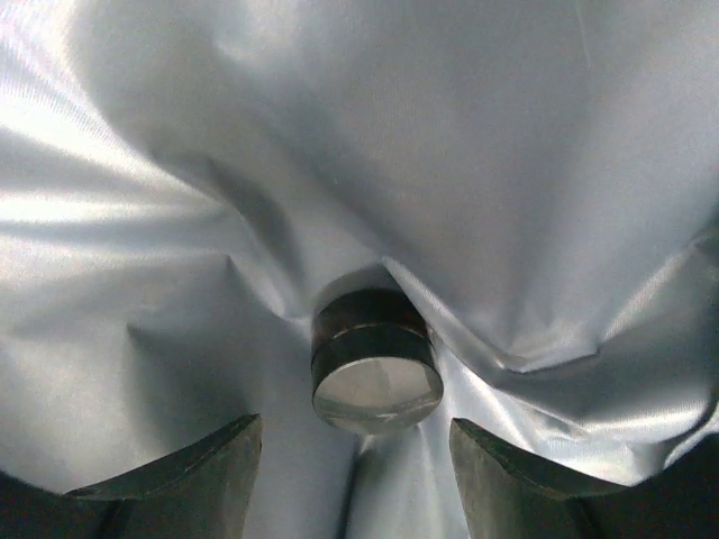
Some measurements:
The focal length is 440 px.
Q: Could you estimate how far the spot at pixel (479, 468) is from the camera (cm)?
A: 9.7 centimeters
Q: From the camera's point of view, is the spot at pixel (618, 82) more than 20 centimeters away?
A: no
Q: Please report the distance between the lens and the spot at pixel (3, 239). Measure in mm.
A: 108 millimeters
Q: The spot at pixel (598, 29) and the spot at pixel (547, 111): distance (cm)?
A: 1.8 centimeters
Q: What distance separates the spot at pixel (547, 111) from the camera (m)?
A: 0.099 meters
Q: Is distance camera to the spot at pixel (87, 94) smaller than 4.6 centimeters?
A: no
